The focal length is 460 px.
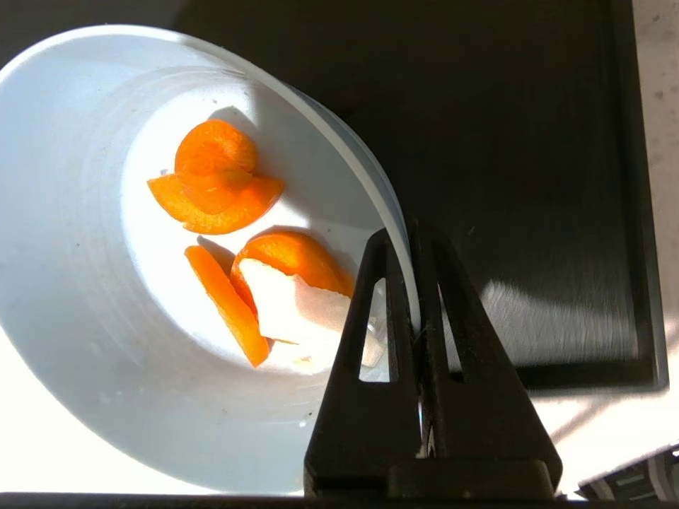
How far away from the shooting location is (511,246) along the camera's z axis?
154 mm

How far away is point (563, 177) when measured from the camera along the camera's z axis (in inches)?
5.55

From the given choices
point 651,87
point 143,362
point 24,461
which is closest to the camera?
point 651,87

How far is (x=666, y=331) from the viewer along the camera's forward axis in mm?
148

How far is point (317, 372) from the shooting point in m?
0.16

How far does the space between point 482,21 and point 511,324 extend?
0.336ft

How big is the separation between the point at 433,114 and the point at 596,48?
51 mm

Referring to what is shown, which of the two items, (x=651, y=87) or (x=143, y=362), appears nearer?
(x=651, y=87)

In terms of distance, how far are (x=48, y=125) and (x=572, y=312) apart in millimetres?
173

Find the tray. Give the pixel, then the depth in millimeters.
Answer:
(524, 142), 142 millimeters

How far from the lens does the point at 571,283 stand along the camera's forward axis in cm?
15.1

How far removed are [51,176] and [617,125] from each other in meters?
0.17

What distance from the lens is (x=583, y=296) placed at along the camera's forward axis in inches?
5.95

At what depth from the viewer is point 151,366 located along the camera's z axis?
0.16 m

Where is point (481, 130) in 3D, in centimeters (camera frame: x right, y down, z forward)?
(4.6, -4.0, 14.5)

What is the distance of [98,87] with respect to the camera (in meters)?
0.13

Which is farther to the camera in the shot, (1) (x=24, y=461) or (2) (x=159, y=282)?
(1) (x=24, y=461)

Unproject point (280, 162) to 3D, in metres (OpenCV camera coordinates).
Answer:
(-0.018, -0.028, 0.141)

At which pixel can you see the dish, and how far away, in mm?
(51, 248), 145 mm
